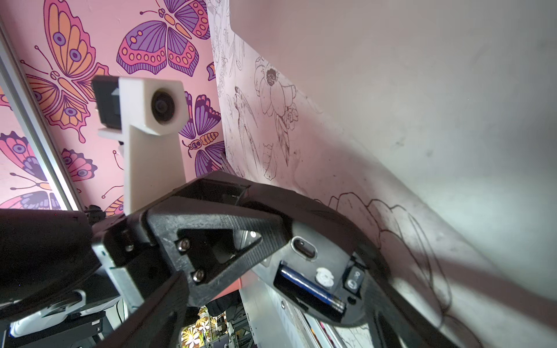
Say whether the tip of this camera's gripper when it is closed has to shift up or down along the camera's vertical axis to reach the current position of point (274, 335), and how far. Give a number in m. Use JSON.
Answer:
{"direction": "down", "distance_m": 0.237}

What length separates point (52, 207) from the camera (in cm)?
49.5

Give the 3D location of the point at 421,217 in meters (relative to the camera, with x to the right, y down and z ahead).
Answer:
(0.063, 0.019, 0.083)

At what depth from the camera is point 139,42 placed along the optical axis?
460 mm

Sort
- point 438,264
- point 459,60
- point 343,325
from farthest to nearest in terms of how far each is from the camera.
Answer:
point 343,325 > point 438,264 > point 459,60

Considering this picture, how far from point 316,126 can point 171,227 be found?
0.11 metres

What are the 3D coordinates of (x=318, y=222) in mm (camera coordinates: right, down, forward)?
(24, 26, 105)

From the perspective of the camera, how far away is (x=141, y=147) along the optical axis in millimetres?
129

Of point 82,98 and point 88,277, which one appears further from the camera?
point 82,98

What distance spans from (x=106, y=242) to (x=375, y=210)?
5.86 inches

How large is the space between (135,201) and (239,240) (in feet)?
0.24

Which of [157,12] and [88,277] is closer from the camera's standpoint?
[88,277]

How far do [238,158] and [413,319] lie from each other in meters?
0.36

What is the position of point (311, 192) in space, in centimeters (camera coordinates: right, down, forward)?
(3.1, 1.7, 16.3)

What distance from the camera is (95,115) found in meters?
0.47

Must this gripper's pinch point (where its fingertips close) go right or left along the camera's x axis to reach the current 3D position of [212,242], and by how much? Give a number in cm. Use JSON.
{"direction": "left", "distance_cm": 4.2}

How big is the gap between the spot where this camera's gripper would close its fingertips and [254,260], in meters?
0.02

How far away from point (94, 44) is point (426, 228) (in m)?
0.64

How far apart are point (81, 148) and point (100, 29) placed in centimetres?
26.0

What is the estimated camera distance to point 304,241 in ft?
0.35

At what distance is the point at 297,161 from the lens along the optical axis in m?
0.17

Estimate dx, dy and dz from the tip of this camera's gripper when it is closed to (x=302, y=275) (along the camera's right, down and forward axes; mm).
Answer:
(16, 5, 16)

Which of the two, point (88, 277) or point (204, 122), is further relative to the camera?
point (204, 122)

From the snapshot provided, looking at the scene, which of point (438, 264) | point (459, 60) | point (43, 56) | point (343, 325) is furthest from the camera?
point (43, 56)

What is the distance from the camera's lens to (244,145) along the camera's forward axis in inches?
13.37

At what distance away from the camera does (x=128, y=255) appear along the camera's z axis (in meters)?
0.12

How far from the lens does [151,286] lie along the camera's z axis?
0.12 metres
